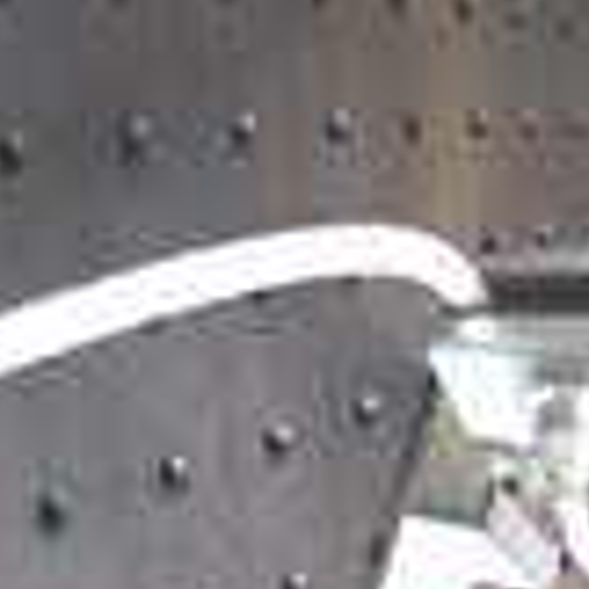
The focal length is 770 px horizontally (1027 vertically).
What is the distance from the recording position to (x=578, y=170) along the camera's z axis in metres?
0.233

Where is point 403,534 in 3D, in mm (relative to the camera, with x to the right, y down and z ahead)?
(26, 42, 178)

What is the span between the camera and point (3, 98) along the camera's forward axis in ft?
0.434

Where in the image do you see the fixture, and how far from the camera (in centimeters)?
(469, 512), 16.3 centimeters

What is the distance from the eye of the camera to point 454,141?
19.9 centimetres

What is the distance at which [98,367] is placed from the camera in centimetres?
14.1

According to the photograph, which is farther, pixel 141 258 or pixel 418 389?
pixel 418 389

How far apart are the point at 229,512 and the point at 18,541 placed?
44mm

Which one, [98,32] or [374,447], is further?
[374,447]

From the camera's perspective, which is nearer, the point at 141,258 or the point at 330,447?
the point at 141,258

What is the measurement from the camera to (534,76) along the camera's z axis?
222 millimetres

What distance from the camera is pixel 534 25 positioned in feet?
0.734

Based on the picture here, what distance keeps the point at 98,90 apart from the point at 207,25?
1.08 inches

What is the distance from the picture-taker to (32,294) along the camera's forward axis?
0.134 metres

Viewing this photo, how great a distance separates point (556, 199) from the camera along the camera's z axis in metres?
0.225

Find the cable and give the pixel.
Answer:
(178, 294)

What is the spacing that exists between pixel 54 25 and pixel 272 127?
5.0 centimetres

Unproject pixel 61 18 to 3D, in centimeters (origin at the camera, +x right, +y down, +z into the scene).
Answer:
(-4.4, -3.9, 13.9)

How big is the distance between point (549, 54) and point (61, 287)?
0.160 m
